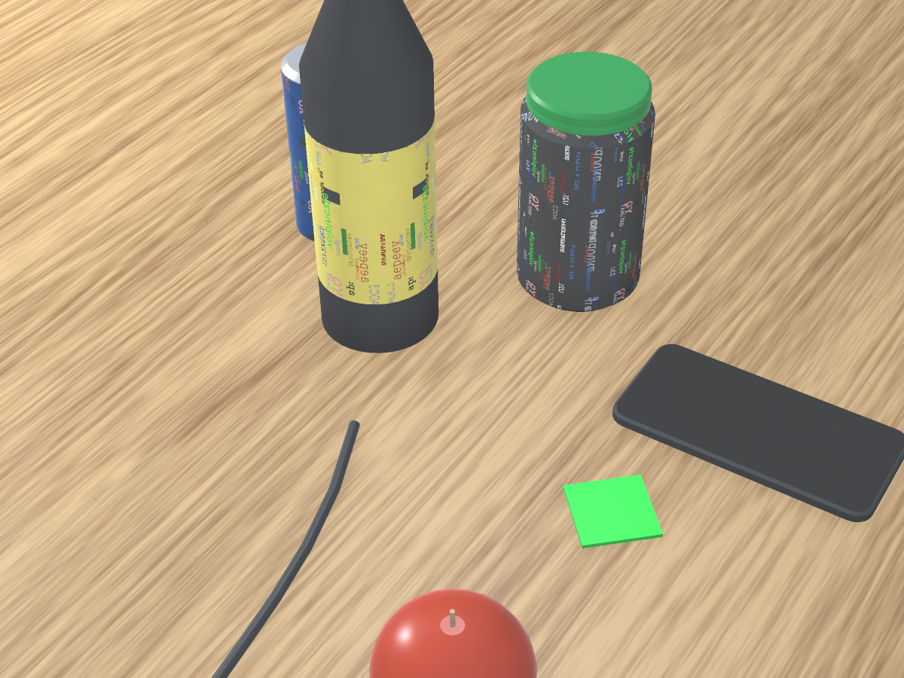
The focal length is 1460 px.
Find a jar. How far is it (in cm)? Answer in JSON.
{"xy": [584, 180], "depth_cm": 87.2}
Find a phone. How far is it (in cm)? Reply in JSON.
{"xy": [763, 431], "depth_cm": 85.2}
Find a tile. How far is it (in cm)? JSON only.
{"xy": [612, 511], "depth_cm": 81.4}
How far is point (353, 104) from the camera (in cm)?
79.9
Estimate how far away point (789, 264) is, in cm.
98.2
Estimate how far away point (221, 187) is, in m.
1.055
